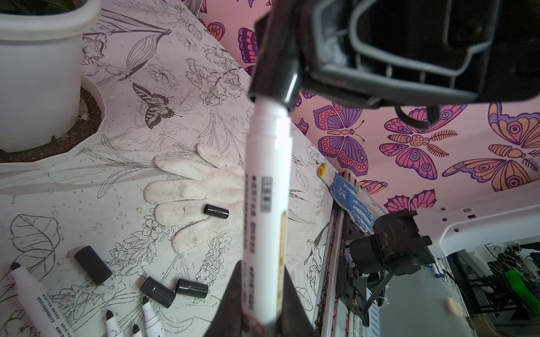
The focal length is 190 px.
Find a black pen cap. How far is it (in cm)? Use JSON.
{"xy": [190, 288], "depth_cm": 20.9}
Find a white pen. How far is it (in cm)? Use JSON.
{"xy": [152, 323], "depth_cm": 17.8}
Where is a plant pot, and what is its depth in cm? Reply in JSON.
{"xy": [40, 40], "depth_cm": 12.4}
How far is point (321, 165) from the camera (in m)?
0.562
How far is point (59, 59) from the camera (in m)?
0.155
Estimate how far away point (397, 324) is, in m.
0.397
